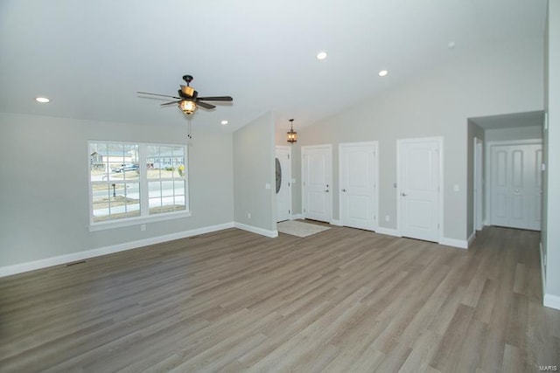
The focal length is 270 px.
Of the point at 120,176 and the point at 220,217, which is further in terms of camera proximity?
the point at 220,217

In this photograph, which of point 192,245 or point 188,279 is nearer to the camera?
point 188,279

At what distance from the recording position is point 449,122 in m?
5.09

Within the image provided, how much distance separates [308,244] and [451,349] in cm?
329

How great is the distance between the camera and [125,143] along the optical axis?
207 inches

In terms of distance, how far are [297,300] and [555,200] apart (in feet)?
9.78

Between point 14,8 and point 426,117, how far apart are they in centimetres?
607

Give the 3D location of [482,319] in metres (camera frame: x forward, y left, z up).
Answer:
(2.72, -2.07, -1.36)

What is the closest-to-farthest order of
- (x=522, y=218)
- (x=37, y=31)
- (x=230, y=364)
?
(x=230, y=364), (x=37, y=31), (x=522, y=218)

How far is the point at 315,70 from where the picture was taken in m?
4.42

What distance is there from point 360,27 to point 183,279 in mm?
4210

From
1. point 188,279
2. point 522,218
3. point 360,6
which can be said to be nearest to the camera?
point 360,6

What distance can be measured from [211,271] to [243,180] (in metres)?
2.95

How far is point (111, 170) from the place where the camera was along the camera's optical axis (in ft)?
16.8

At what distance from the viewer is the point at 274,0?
2811 millimetres

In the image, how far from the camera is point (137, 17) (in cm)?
269

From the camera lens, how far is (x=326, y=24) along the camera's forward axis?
132 inches

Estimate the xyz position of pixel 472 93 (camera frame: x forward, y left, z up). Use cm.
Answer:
(477, -344, 168)

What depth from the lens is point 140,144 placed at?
546cm

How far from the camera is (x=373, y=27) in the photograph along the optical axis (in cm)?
354

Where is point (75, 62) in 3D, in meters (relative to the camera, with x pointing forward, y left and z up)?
(3.18, 2.43, 1.48)

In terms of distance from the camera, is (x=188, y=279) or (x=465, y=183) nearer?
(x=188, y=279)

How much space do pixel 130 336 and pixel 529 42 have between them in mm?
6701
